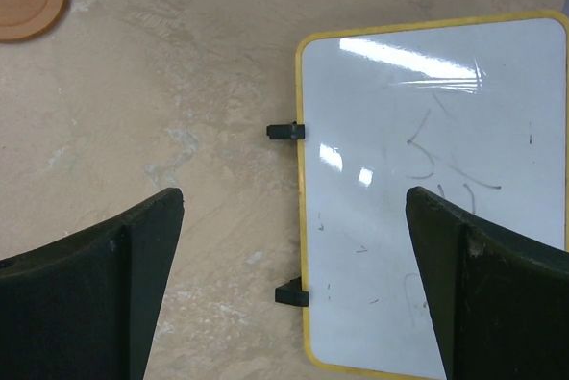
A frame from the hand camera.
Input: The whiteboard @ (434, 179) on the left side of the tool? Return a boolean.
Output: False
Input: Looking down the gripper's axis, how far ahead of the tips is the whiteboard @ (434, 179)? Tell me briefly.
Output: Roughly 0.093 metres.
